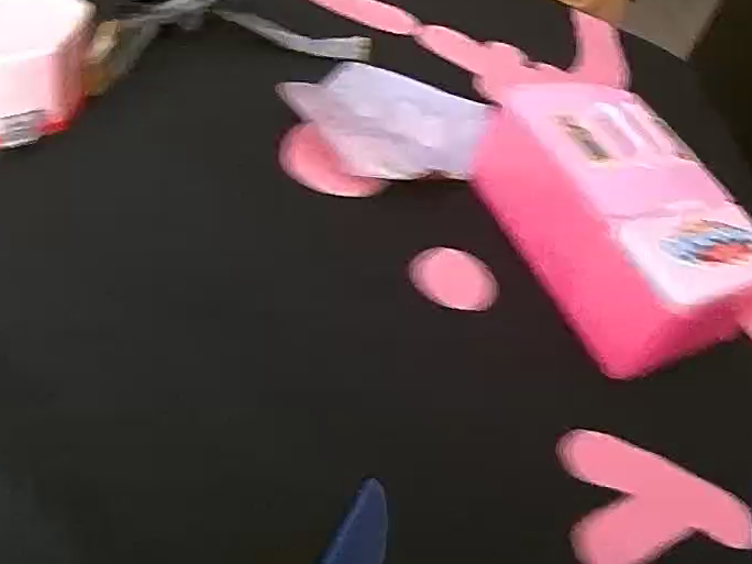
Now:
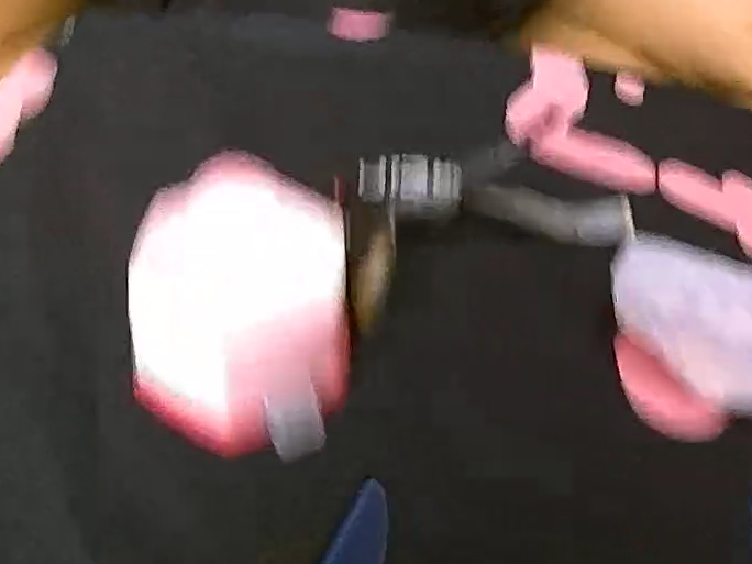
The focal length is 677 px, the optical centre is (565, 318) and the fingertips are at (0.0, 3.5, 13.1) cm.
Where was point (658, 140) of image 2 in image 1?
[437, 5]
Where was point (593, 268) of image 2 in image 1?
[308, 75]
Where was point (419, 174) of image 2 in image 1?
out of view
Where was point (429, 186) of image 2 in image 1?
out of view
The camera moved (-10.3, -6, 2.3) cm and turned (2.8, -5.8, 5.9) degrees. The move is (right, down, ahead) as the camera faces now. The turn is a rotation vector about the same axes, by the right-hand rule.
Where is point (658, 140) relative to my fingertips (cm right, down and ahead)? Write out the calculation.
Same point in image 1: (437, 5)
Lens distortion: too large to triangulate
Estimated depth ≈ 34.8 cm
Right of the camera ≈ 4.9 cm
Down from the camera ≈ -9.5 cm
From the fingertips = (right, down, depth) - fingertips = (4.9, -9.5, 34.8) - (0.0, 3.5, 13.1) = (4.9, -13.0, 21.7) cm
Between the fingers? no
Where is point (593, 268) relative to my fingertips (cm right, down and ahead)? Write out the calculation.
Same point in image 1: (308, 75)
Lens distortion: too large to triangulate
Estimated depth ≈ 25.3 cm
Right of the camera = (x - centre x) · depth / focal length = (593 - 565) · 25.3 / 677 = 1.0 cm
Down from the camera = (y - centre y) · depth / focal length = (268 - 318) · 25.3 / 677 = -1.9 cm
From the fingertips = (right, down, depth) - fingertips = (1.0, -1.9, 25.3) - (0.0, 3.5, 13.1) = (1.0, -5.4, 12.2) cm
Between the fingers? no
